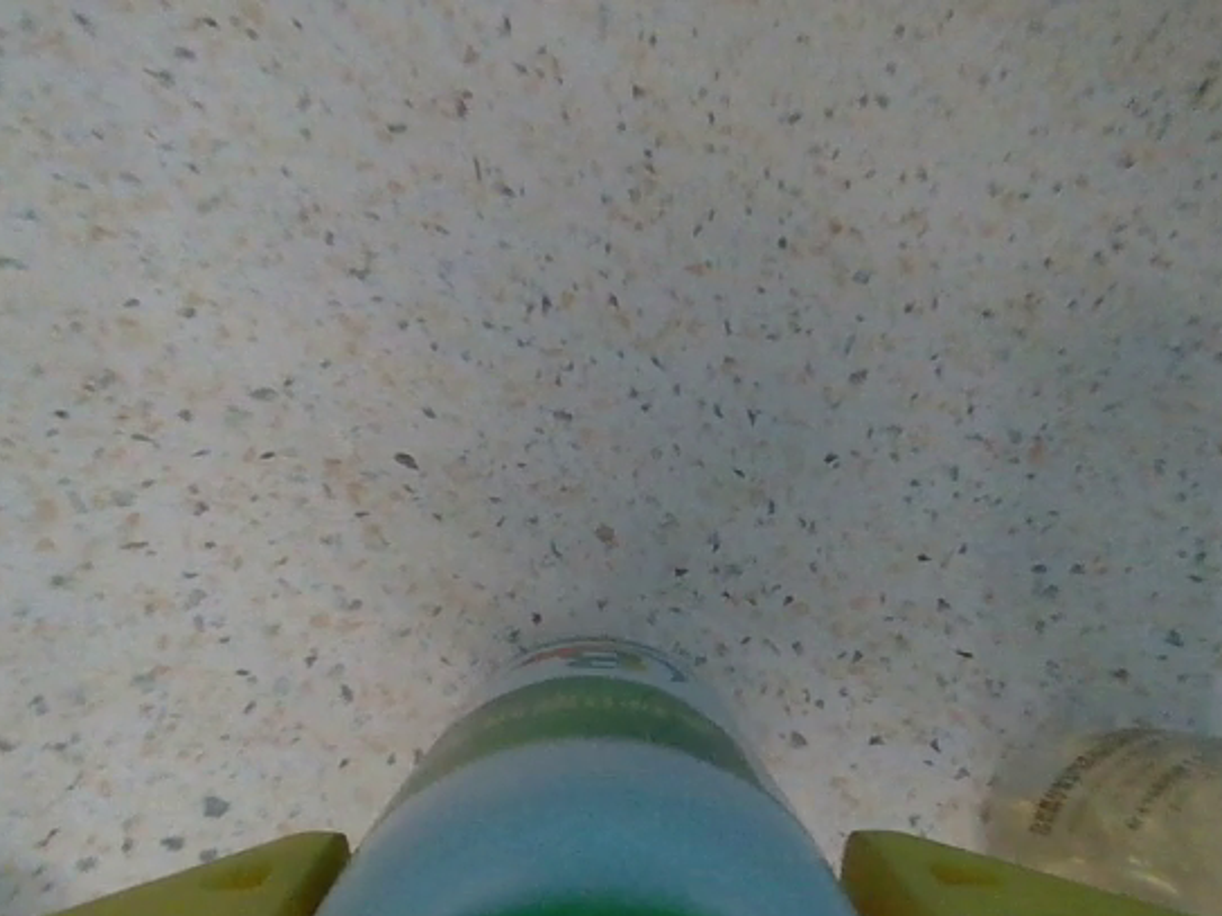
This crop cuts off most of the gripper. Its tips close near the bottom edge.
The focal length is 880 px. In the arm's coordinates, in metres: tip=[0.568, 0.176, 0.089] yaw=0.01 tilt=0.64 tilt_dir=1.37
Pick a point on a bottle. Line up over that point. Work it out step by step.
Bottle: pixel (581, 867)
Spot straight below the gripper: (597, 876)
Error right in the image ≈ -0.006 m
Error up in the image ≈ 0.007 m
Image right, in the arm's axes = (cos(yaw), sin(yaw)) = (cos(0.01), sin(0.01)) = (1.000, 0.010)
Image up, in the arm's axes = (-sin(yaw), cos(yaw)) = (-0.010, 1.000)
Move = error right × image right + error up × image up = -0.006 × (1.000, 0.010) + 0.007 × (-0.010, 1.000) = (-0.006, 0.007) m
Goal = tip + move = (0.568, 0.176) + (-0.006, 0.007) = (0.562, 0.183) m
Distance to move = √((-0.006)² + 0.007²) = 0.009 m
Lined up to begin with (within 0.02 m)? 0.009 < 0.02, so yes
